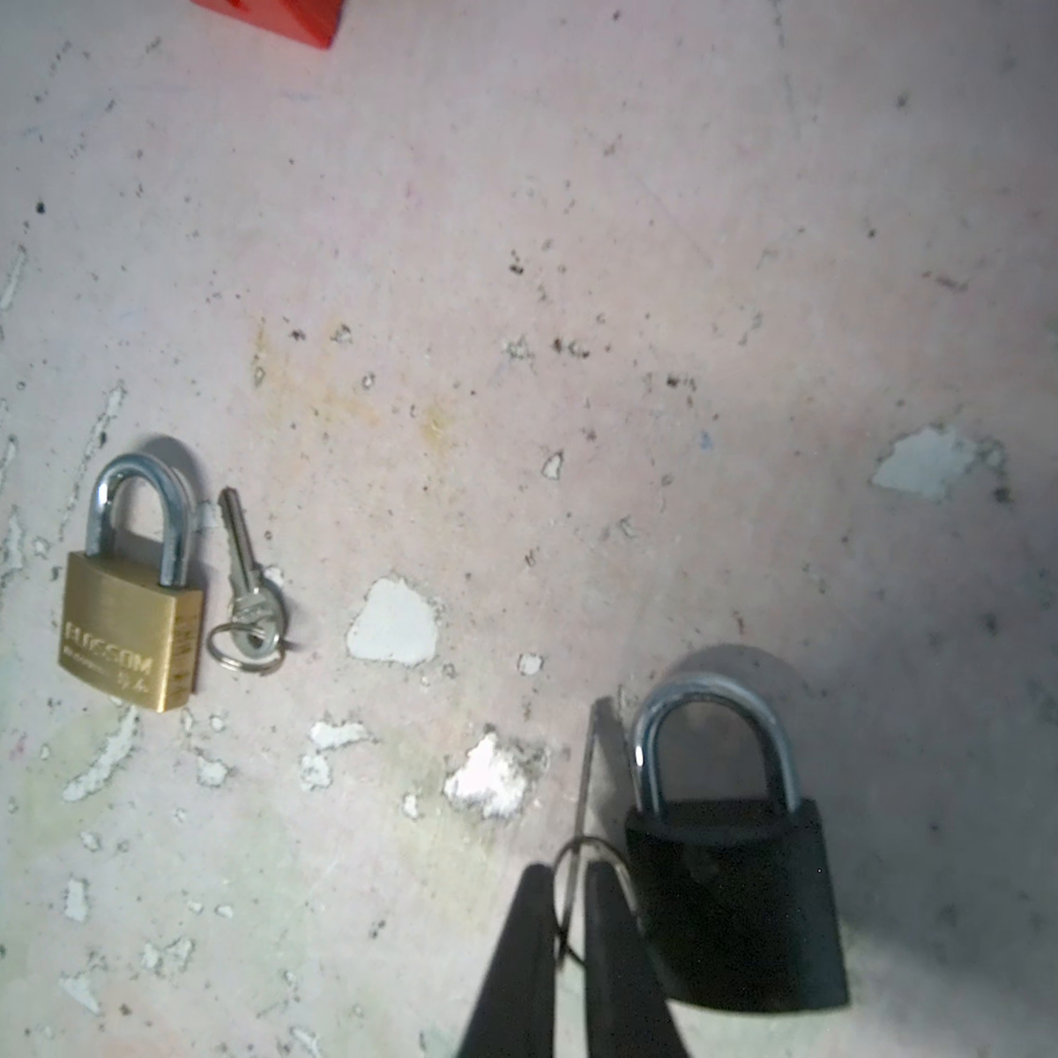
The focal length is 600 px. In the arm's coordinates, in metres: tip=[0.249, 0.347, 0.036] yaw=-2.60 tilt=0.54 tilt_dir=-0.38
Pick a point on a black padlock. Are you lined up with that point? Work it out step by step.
Black padlock: pixel (725, 861)
Going straight down, the gripper lands at: (591, 831)
Offset right in the picture: about 0.025 m
Offset up in the picture: about 0.005 m, ignoring height (the point only appears below the landing spot because of the viewpoint)
Picture right, in the arm's axes = (cos(yaw), sin(yaw)) = (cos(-2.60), sin(-2.60)) = (-0.857, -0.516)
Picture up, in the arm's axes = (-sin(yaw), cos(yaw)) = (0.516, -0.857)
Move = offset right * picture right + offset up * picture up = 0.025 * (-0.857, -0.516) + 0.005 * (0.516, -0.857) = (-0.019, -0.017) m
Goal = tip + move = (0.249, 0.347) + (-0.019, -0.017) = (0.230, 0.330) m
Distance to move = sqrt((-0.019)^2 + (-0.017)^2) = 0.025 m
Lined up (within 0.02 m)? 0.025 >= 0.02, so no
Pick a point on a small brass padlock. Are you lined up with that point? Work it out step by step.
Small brass padlock: pixel (130, 611)
Going straight down, the gripper lands at: (591, 831)
Offset right in the picture: about -0.104 m
Offset up in the picture: about 0.037 m
Picture right, in the arm's axes = (cos(yaw), sin(yaw)) = (cos(-2.60), sin(-2.60)) = (-0.857, -0.516)
Picture up, in the arm's axes = (-sin(yaw), cos(yaw)) = (0.516, -0.857)
Move = offset right * picture right + offset up * picture up = -0.104 * (-0.857, -0.516) + 0.037 * (0.516, -0.857) = (0.108, 0.022) m
Goal = tip + move = (0.249, 0.347) + (0.108, 0.022) = (0.357, 0.369) m
Distance to move = sqrt(0.108^2 + 0.022^2) = 0.110 m
Lined up (within 0.02 m)? 0.110 >= 0.02, so no
